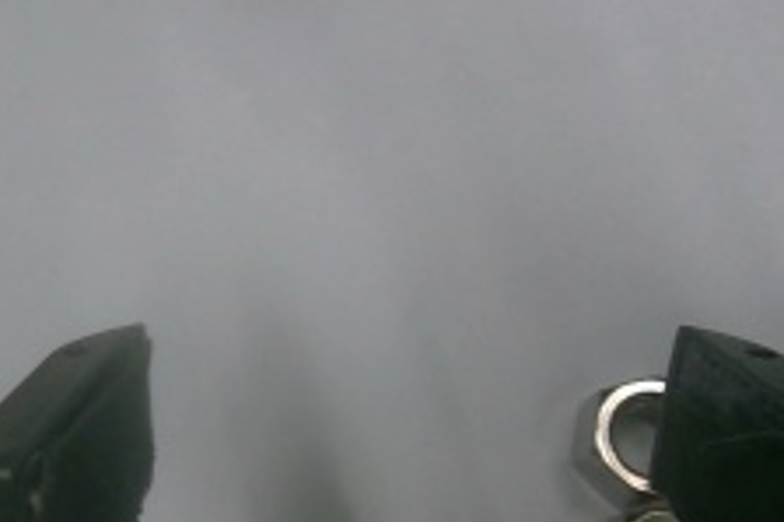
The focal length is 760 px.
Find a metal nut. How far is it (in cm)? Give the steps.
Position in the image: (614, 411)
Edges: (613, 502), (621, 387)
Apparent span = √((621 − 613)² + (502 − 387)²) = 115 px
True span ≈ 2.2 cm
Distance = focal length × true span ÷ apparent span = 760 × 2.2 ÷ 115 = 14.5 cm
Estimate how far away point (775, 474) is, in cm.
7.7
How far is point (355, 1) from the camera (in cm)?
17.9
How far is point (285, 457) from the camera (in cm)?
14.7
